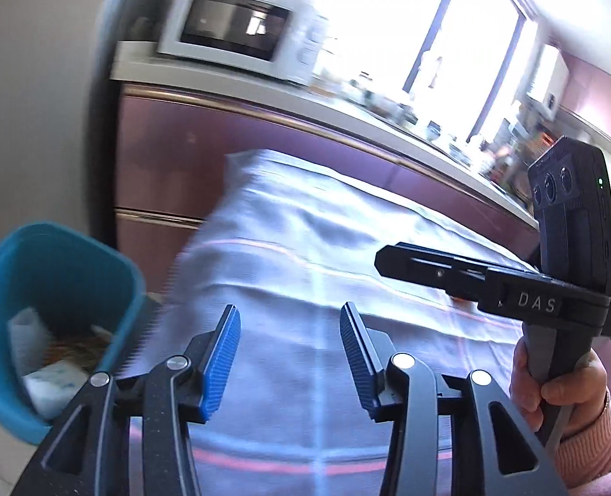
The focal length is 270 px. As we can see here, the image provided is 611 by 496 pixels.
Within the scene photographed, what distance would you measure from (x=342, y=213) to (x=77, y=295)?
336 mm

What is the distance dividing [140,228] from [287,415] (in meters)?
0.667

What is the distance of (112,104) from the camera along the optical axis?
42.1cm

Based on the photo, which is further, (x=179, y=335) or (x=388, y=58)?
(x=388, y=58)

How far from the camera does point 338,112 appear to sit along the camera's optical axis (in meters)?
0.574

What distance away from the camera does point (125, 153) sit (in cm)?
48.9

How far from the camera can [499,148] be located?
142.2 centimetres

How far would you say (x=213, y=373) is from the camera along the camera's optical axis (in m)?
0.076

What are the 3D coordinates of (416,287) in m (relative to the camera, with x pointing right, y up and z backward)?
(0.121, -0.043, -0.277)

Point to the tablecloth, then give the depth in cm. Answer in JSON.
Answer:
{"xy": [331, 229], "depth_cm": 28.9}

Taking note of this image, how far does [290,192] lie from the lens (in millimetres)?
311

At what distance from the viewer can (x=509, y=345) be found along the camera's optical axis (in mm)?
263

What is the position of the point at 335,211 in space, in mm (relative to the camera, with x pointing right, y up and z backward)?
(37, 44, -325)

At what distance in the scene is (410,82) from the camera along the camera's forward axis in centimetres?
117.9

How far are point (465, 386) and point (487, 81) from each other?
6.810ft

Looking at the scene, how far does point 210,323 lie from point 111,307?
181 mm

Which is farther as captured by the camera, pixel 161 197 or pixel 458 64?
pixel 458 64

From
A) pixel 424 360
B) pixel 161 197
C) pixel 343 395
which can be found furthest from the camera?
pixel 161 197

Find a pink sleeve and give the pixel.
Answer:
[596,449]
